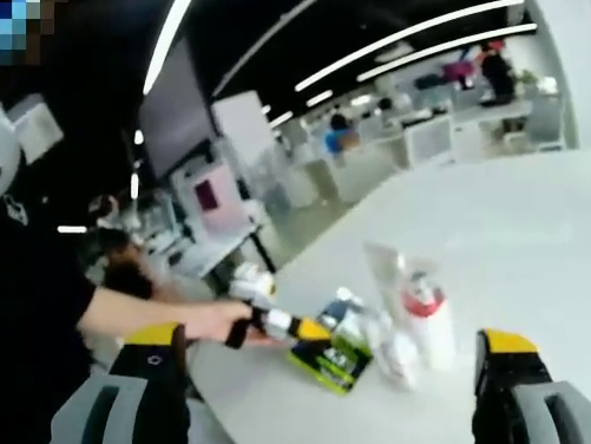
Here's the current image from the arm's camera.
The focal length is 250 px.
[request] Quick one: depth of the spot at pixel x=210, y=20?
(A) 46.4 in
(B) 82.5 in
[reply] B
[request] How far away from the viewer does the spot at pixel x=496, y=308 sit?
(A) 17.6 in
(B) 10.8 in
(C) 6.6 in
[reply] B
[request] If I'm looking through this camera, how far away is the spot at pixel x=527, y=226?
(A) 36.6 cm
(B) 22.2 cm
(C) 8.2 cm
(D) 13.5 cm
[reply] A
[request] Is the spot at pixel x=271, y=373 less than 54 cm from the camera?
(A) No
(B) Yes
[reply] B
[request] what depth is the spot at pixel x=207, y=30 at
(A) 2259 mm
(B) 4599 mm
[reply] A
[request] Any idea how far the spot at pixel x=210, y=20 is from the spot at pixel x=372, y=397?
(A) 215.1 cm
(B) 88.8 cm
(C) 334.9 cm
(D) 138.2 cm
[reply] C
